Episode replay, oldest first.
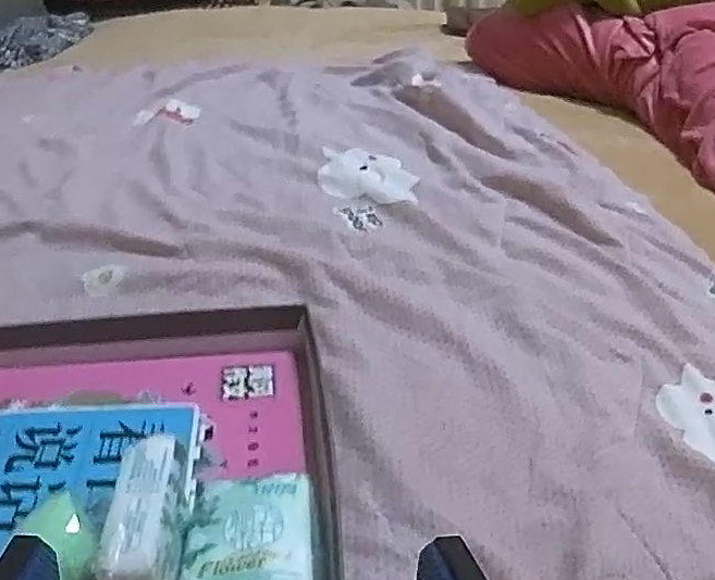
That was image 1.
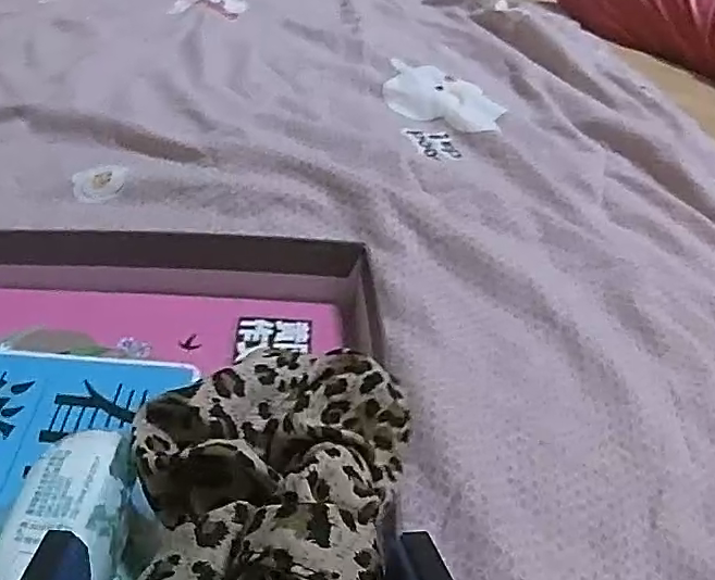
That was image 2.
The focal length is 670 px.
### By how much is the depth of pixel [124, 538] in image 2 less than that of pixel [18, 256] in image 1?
36.3 cm

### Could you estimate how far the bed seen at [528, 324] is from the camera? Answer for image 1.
43.3 cm

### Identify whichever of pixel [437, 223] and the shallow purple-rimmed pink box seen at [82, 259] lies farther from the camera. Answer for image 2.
Pixel [437, 223]

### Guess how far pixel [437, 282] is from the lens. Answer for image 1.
47.7 cm

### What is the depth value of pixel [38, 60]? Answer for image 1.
127.3 cm

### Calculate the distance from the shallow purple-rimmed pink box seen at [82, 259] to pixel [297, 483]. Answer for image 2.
20.3 cm

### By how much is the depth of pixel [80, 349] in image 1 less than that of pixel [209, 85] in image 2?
8.5 cm

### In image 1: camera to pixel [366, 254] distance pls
50.4 cm

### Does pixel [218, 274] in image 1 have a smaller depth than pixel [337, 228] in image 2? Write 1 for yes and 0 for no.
0

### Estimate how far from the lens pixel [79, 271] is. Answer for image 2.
29.3 cm

